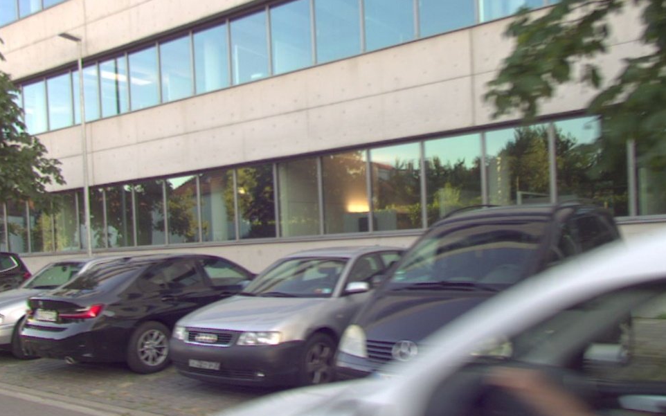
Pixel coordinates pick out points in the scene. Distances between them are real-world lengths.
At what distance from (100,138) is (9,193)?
6.27 meters

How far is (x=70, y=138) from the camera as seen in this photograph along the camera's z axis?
63.7 ft

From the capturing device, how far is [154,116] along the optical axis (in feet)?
57.3

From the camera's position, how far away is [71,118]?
65.2ft

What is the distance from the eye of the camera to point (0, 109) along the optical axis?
1199cm

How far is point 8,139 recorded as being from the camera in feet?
41.8

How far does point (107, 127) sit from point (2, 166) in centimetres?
652

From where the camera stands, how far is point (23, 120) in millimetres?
12174

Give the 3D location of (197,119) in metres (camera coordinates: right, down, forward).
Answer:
(-3.47, -2.06, 16.63)

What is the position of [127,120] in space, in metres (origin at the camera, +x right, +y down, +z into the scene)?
(-5.64, -2.24, 18.05)

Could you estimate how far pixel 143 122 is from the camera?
17.7 metres

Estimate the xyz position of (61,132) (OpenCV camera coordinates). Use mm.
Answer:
(-8069, -2118, 19633)

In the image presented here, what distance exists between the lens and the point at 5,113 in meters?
12.1

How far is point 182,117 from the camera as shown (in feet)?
55.7
